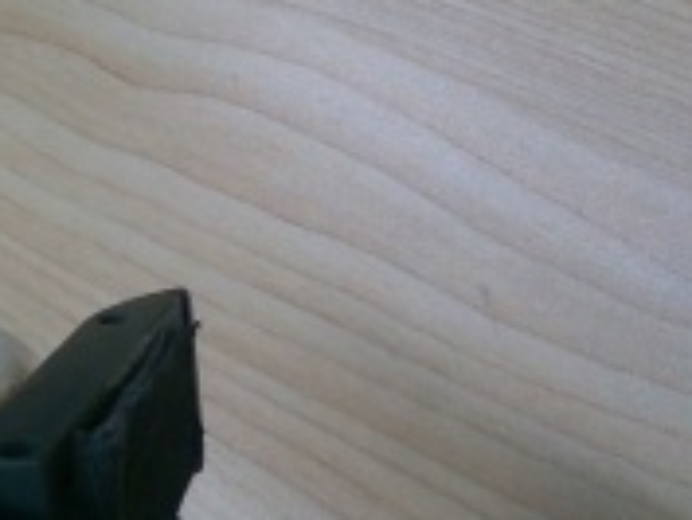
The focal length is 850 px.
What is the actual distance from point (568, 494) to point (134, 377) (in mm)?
91

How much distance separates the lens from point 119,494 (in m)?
0.07

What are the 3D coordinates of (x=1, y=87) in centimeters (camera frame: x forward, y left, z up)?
(20.6, 7.9, 4.0)

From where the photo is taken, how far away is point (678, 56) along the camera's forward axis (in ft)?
0.56

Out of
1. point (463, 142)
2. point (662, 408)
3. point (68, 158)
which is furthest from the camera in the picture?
point (68, 158)

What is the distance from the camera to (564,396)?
0.15 meters

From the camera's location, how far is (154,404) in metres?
0.08

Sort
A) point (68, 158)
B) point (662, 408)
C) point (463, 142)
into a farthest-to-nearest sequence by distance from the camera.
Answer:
point (68, 158) → point (463, 142) → point (662, 408)

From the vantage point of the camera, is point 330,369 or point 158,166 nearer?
point 330,369

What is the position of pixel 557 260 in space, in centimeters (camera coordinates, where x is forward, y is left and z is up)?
(16.0, -4.0, 0.0)

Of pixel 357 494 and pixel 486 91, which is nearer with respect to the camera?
pixel 357 494

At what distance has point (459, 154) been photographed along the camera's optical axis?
17.2 cm

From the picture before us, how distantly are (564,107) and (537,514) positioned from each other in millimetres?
80

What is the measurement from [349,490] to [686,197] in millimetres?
84

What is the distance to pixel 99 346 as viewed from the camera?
0.280 ft

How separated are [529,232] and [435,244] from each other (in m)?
0.02

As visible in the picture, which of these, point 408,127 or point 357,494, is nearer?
point 357,494

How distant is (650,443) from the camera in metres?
0.14

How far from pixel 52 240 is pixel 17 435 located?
0.12 m

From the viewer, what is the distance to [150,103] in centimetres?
19.4

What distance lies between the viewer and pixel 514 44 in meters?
0.18

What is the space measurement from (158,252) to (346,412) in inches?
2.10

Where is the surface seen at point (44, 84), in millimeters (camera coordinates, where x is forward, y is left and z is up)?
(203, 69, 41)
